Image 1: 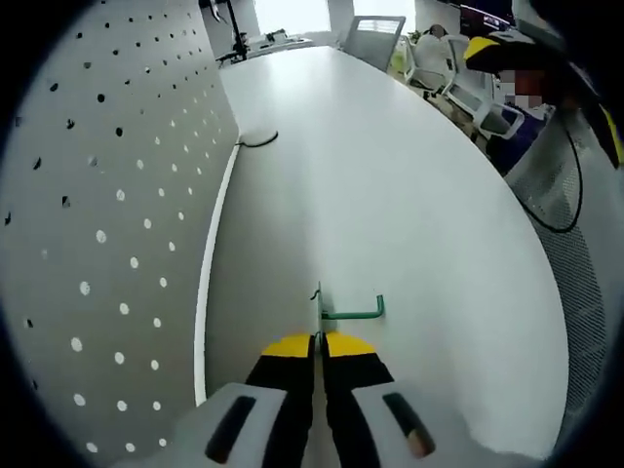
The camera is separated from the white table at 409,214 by seven inches.
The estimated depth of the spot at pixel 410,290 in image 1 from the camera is five inches.
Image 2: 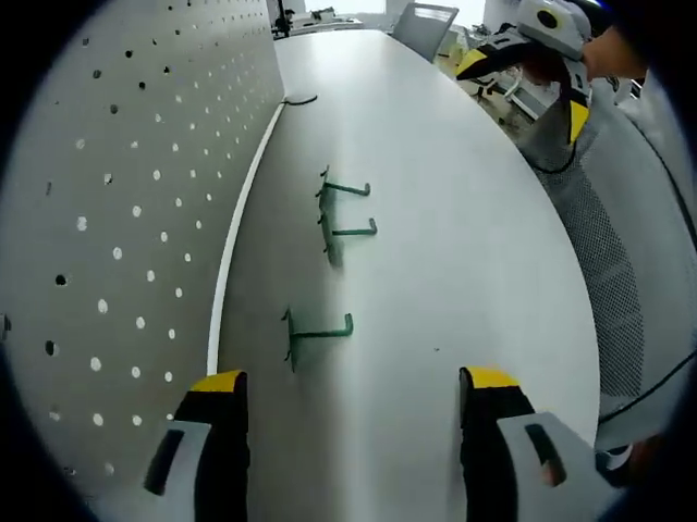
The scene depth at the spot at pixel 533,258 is seven inches.
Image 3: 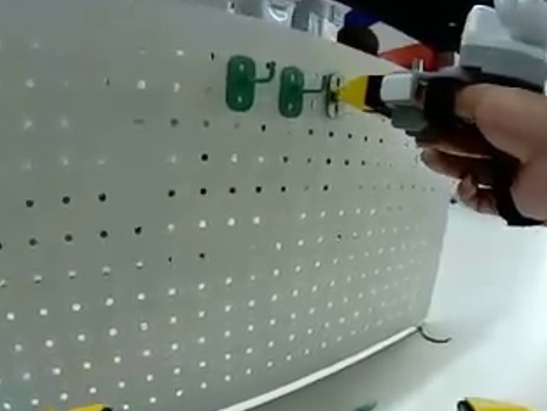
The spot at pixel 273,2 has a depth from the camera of ninety-eight inches.
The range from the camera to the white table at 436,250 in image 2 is seven inches.
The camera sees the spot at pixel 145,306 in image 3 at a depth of eleven inches.
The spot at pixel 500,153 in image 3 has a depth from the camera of nine inches.
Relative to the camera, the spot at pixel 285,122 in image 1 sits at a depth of eleven inches.
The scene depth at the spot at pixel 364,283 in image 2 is six inches.
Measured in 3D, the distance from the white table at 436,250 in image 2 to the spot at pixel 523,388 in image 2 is five inches.
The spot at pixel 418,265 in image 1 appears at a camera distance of six inches.
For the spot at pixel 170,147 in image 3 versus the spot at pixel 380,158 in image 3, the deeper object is the spot at pixel 380,158 in image 3.
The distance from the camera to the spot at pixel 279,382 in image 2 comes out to five inches.
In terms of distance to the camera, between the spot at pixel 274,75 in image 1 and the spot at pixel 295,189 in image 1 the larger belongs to the spot at pixel 274,75 in image 1.
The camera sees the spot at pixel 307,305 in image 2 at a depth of six inches.
